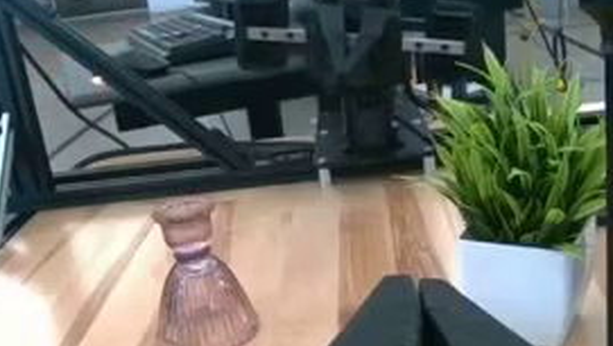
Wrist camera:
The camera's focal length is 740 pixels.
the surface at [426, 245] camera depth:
0.55m
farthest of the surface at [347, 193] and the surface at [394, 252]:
the surface at [347, 193]
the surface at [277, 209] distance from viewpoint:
0.67m
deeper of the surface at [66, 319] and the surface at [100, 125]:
the surface at [100, 125]
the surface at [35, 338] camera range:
0.50m
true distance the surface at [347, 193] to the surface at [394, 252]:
0.14m
